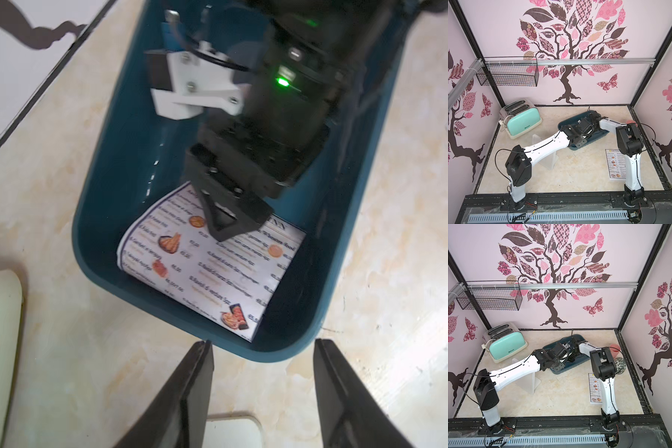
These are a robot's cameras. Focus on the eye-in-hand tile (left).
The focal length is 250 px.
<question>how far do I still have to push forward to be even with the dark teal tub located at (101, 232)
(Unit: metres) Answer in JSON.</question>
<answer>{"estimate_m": 0.156}</answer>
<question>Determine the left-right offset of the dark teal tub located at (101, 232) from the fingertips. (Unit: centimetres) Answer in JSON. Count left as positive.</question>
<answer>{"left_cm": 15.9}</answer>
